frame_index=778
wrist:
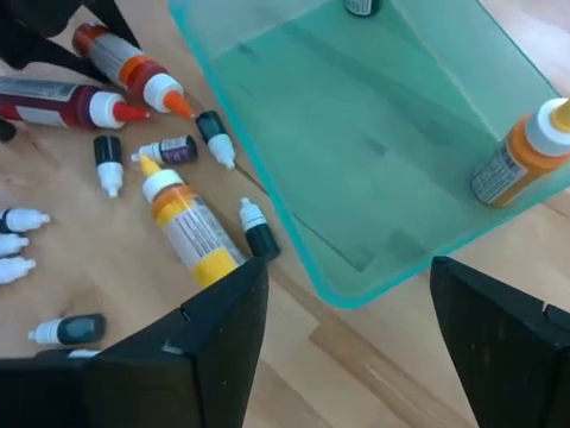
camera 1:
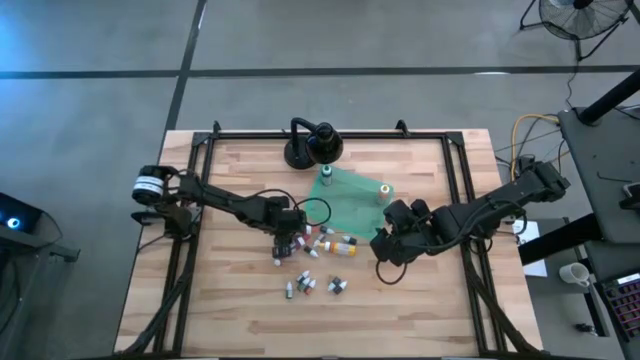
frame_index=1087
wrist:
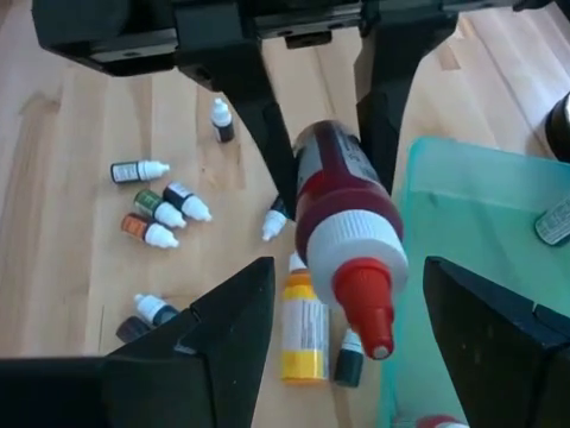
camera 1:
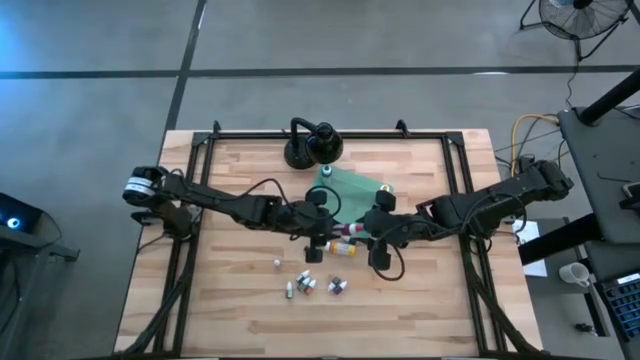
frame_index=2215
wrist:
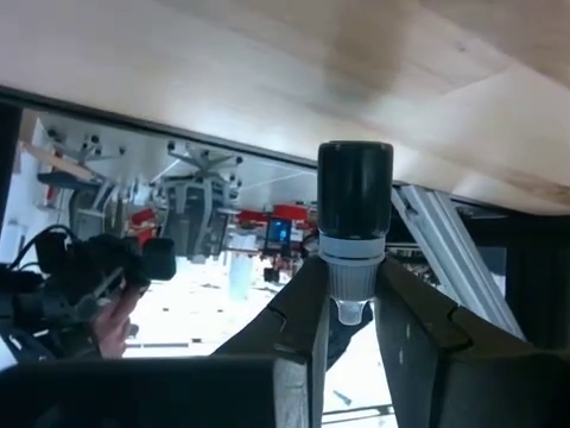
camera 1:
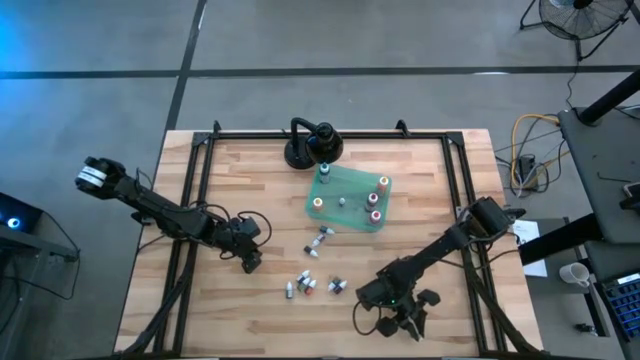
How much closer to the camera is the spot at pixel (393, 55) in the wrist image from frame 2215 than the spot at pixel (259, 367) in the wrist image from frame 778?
0.189 m
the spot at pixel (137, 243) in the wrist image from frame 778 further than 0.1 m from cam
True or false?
True
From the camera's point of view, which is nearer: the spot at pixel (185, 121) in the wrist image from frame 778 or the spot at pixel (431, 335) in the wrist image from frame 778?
The spot at pixel (431, 335) in the wrist image from frame 778
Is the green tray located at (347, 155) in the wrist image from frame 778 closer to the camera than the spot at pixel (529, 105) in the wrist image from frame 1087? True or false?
True
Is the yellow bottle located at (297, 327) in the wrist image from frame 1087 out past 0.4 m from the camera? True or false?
False
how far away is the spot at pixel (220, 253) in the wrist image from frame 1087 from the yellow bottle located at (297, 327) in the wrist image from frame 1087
0.100 m
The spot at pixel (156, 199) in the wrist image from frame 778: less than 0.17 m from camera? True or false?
False
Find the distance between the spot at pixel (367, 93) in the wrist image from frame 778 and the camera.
0.309 m
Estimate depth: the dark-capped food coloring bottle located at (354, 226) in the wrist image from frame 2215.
0.093 m
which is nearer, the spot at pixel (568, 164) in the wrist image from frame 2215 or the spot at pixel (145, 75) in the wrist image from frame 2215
The spot at pixel (145, 75) in the wrist image from frame 2215
